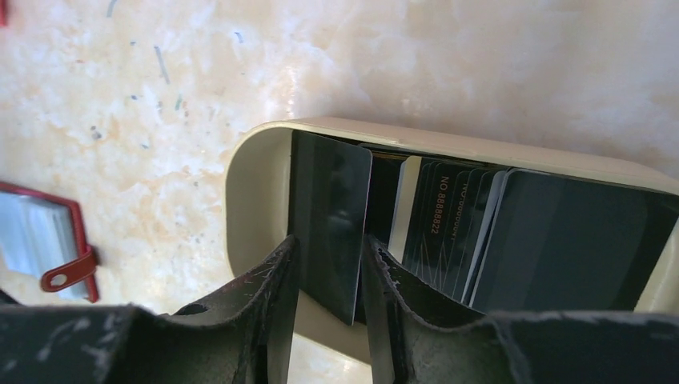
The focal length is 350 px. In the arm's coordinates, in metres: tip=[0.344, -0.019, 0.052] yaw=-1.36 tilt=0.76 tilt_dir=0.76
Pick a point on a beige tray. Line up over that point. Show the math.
Beige tray: pixel (258, 174)
Going straight down, the gripper lands at: (342, 233)
Offset right in the picture ≈ -0.043 m
Offset up in the picture ≈ 0.025 m
Picture right, in the arm's axes = (cos(yaw), sin(yaw)) = (cos(-1.36), sin(-1.36)) = (0.209, -0.978)
Picture up, in the arm's axes = (-sin(yaw), cos(yaw)) = (0.978, 0.209)
Move = offset right · picture right + offset up · picture up = -0.043 · (0.209, -0.978) + 0.025 · (0.978, 0.209) = (0.015, 0.047) m
Goal = tip + move = (0.344, -0.019) + (0.015, 0.047) = (0.359, 0.028) m
Length of the move = √(0.015² + 0.047²) = 0.049 m
Already lined up (within 0.02 m)? 0.049 ≥ 0.02, so no
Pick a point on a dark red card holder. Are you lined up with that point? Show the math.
Dark red card holder: pixel (78, 270)
Going straight down, the gripper lands at: (342, 233)
Offset right in the picture ≈ -0.261 m
Offset up in the picture ≈ -0.082 m
Picture right, in the arm's axes = (cos(yaw), sin(yaw)) = (cos(-1.36), sin(-1.36)) = (0.209, -0.978)
Picture up, in the arm's axes = (-sin(yaw), cos(yaw)) = (0.978, 0.209)
Move = offset right · picture right + offset up · picture up = -0.261 · (0.209, -0.978) + (-0.082) · (0.978, 0.209) = (-0.135, 0.238) m
Goal = tip + move = (0.344, -0.019) + (-0.135, 0.238) = (0.209, 0.219) m
Length of the move = √((-0.135)² + 0.238²) = 0.274 m
Lined up (within 0.02 m)? 0.274 ≥ 0.02, so no
